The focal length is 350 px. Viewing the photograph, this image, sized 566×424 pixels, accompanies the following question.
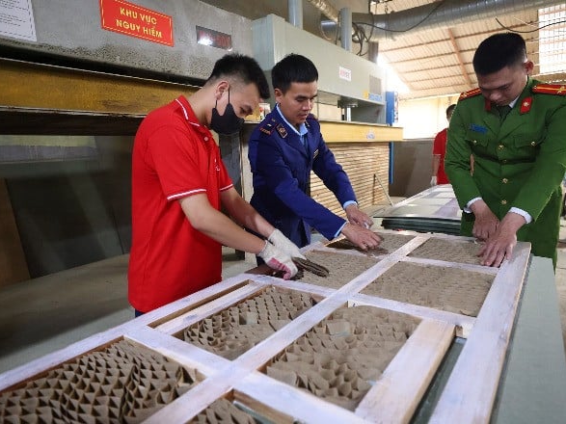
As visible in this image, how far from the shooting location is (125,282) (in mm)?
3268

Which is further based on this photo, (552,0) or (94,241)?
(552,0)

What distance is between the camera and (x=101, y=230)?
155 inches

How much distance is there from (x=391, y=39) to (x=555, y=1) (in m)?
2.26

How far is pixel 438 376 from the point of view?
746 millimetres

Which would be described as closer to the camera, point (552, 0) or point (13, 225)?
point (13, 225)

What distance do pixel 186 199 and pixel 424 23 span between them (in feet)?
19.9

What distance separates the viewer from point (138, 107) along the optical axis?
1844 mm

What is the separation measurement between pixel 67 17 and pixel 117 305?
2144mm

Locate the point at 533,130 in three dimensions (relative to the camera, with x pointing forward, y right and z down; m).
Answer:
(1.60, 1.16, -0.38)

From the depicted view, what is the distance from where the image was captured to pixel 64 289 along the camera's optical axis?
10.4 ft

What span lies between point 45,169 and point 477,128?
3842 mm

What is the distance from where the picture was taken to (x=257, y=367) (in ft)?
2.32

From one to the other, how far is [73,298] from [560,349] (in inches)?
130

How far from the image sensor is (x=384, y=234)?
5.98ft

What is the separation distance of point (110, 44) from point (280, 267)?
1345 mm

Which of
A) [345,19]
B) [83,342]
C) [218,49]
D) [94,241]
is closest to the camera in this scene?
[83,342]

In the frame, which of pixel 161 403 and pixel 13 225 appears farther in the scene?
pixel 13 225

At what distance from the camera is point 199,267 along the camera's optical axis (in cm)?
137

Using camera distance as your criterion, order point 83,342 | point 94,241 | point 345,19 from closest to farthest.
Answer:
1. point 83,342
2. point 94,241
3. point 345,19

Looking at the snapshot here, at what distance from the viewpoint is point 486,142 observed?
1.76m

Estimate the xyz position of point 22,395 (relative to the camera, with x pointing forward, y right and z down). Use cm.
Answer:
(65, -49, 34)

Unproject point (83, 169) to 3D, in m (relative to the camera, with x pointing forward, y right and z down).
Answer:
(3.83, -2.19, -0.47)
